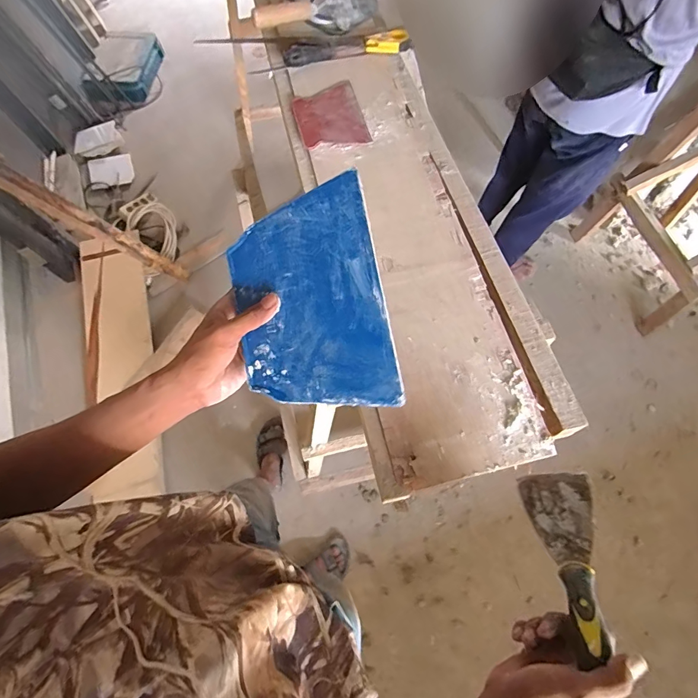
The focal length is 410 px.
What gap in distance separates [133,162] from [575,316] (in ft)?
7.330

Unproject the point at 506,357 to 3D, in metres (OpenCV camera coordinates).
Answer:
(0.216, 0.012, 0.564)

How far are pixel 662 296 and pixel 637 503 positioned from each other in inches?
33.86

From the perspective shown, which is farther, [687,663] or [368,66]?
[687,663]

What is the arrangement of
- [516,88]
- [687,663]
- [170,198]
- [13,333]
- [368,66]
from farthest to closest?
[516,88]
[170,198]
[13,333]
[687,663]
[368,66]

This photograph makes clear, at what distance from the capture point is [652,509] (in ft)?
4.861

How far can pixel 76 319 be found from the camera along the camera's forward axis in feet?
5.824

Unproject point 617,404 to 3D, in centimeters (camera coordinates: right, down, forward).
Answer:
(107.2, 22.1, 164.3)

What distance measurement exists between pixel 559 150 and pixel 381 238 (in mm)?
793

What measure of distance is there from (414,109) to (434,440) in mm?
625

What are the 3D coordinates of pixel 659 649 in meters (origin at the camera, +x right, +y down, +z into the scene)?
(0.943, 0.912, 1.252)

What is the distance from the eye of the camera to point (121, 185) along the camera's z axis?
79.22 inches

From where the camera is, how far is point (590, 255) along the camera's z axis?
1867mm

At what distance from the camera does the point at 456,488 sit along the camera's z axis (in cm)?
145.4

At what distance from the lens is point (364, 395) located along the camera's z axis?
1.215ft

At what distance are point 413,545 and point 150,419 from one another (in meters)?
1.191

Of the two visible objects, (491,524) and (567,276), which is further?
(567,276)

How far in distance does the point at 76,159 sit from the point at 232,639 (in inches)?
95.26

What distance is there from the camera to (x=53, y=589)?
0.242 metres

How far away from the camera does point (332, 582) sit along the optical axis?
32.27 inches

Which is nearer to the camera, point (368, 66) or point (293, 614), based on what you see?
point (293, 614)

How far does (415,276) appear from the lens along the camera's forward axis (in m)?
0.623

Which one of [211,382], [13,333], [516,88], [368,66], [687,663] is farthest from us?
[516,88]
